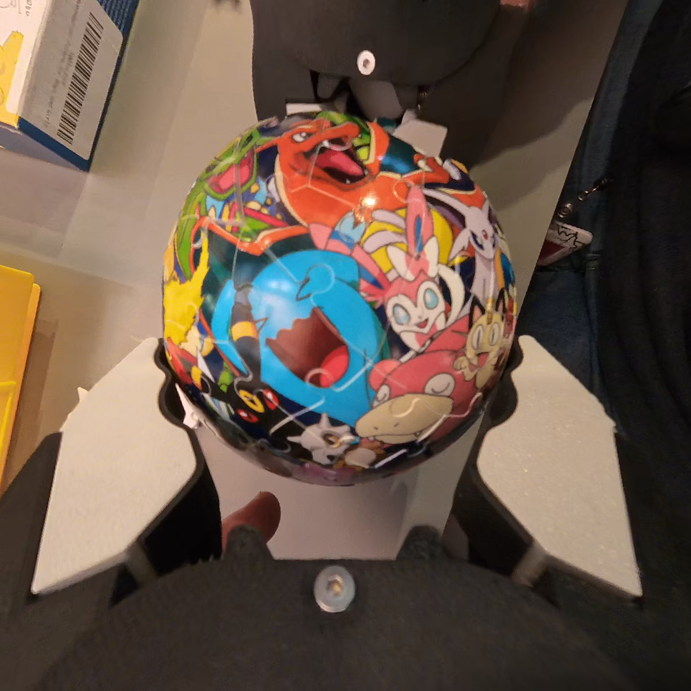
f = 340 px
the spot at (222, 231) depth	8 cm
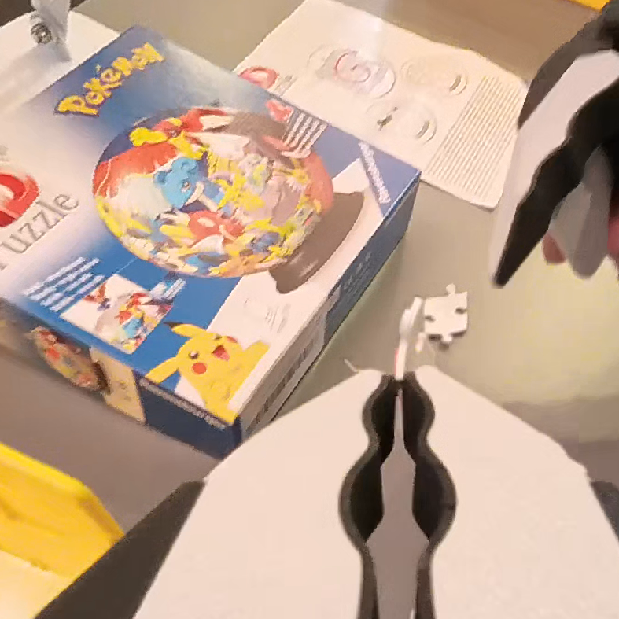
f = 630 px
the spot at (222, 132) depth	38 cm
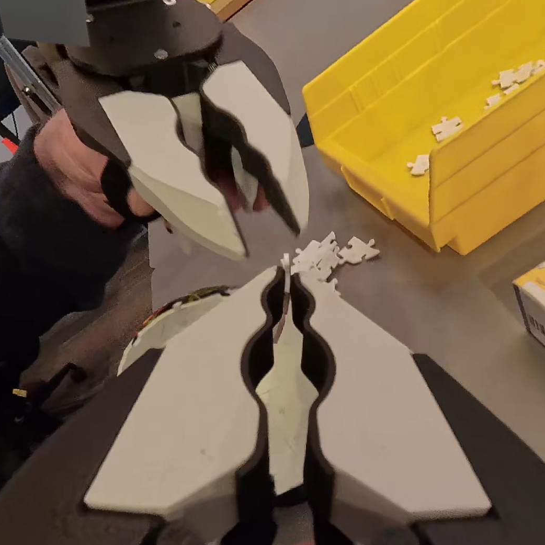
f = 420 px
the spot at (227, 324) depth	10 cm
